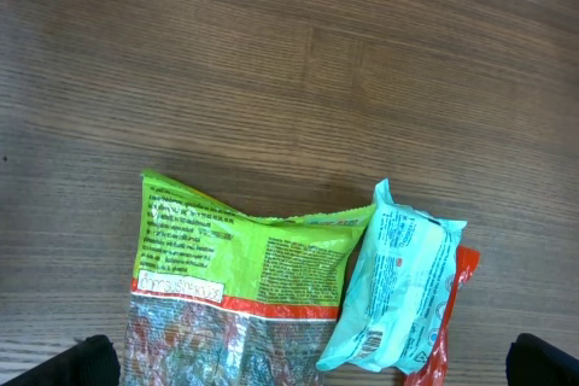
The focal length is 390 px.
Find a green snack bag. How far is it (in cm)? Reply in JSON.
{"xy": [229, 315], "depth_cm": 23.1}
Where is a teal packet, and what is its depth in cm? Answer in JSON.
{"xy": [397, 290], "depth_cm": 25.0}
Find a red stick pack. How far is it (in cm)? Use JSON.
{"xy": [434, 369], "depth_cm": 28.3}
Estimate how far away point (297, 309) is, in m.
0.240
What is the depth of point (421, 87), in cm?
28.8
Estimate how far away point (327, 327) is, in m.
0.248
